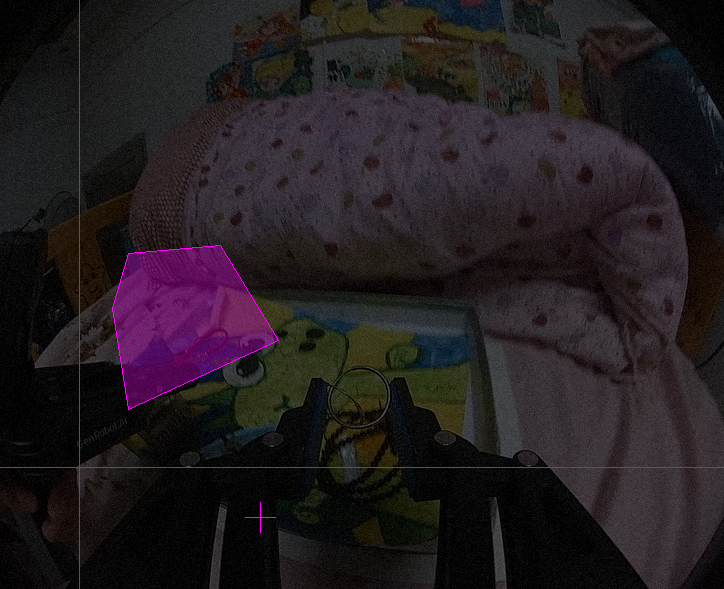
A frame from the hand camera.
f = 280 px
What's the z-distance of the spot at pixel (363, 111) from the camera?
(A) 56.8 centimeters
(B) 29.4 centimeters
B
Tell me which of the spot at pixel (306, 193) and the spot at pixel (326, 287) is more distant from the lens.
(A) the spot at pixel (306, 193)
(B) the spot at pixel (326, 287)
B
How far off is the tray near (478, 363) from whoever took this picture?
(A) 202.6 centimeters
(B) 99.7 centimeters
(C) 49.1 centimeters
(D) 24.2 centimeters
D
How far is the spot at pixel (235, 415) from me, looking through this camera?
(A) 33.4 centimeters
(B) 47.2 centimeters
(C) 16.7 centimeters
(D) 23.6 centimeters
D
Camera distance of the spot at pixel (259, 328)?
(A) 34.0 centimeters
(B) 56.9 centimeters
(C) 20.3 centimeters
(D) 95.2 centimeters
A
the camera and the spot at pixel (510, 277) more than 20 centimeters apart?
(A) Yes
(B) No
A
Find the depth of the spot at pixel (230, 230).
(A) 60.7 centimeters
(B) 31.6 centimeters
B
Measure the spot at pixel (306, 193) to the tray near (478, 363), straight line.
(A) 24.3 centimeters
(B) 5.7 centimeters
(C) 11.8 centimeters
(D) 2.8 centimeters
A
